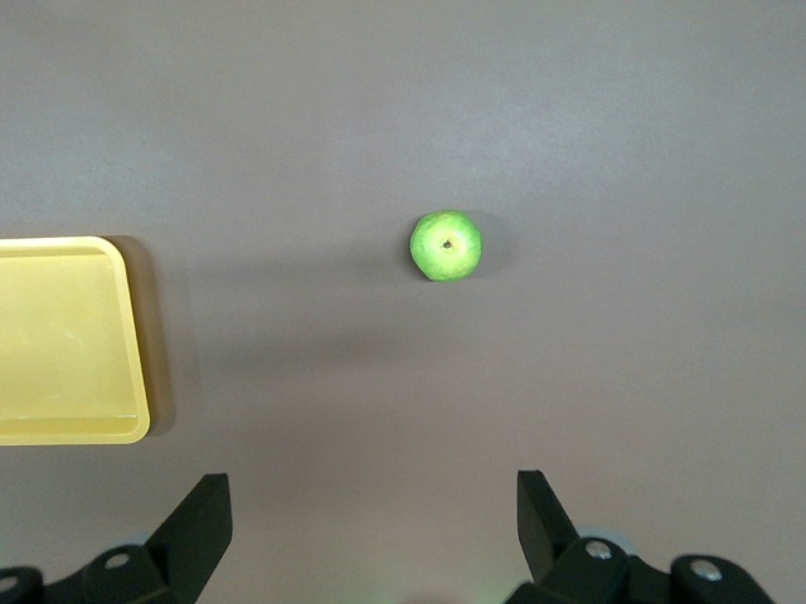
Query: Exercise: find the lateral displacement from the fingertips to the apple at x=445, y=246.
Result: Right 54 mm.
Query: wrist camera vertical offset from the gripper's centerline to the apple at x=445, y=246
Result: Up 79 mm.
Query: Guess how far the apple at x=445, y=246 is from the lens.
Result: About 501 mm.
